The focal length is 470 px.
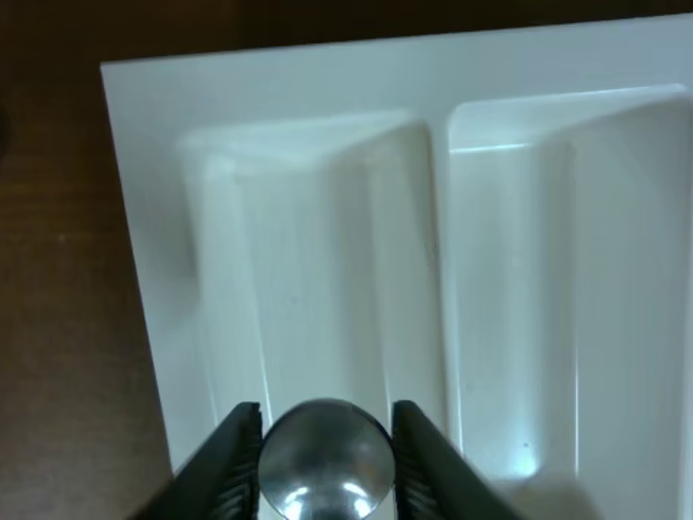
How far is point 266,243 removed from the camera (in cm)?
18.8

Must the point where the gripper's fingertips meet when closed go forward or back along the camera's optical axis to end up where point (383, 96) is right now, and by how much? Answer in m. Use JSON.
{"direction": "forward", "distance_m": 0.043}

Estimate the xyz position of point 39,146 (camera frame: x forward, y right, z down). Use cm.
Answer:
(17.6, -11.8, -4.4)

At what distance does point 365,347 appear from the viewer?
197mm

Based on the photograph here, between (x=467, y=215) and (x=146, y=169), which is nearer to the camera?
(x=146, y=169)

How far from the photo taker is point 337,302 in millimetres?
194

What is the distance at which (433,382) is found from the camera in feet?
0.66

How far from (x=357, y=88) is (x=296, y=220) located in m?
0.07

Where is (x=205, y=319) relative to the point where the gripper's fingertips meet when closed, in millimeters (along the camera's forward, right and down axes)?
(56, -42, -14)

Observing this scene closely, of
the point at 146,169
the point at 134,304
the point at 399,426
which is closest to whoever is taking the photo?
the point at 399,426

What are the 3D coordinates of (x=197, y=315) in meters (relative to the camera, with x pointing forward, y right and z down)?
(0.146, -0.047, 0.018)

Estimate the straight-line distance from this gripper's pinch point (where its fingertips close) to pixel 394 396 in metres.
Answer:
0.11

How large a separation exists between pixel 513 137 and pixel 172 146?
127 mm

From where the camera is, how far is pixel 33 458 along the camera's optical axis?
0.19 metres

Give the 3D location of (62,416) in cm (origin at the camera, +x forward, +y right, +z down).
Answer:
(19.3, -12.0, 6.6)

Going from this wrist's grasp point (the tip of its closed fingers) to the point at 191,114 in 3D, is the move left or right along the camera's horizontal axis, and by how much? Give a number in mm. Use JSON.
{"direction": "left", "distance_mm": 41}

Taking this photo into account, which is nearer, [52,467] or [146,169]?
[146,169]

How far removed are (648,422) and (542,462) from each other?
0.198ft

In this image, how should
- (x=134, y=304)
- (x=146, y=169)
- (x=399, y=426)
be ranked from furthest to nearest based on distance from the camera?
(x=134, y=304)
(x=146, y=169)
(x=399, y=426)

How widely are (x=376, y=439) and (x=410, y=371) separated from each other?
11.0 centimetres

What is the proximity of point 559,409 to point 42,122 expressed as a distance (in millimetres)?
244

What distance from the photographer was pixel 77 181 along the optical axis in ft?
0.59

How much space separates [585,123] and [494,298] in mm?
75

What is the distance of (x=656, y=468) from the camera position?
0.17 metres

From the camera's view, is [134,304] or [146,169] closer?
[146,169]

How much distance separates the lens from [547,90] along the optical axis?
141mm

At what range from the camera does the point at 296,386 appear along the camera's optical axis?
0.20 m
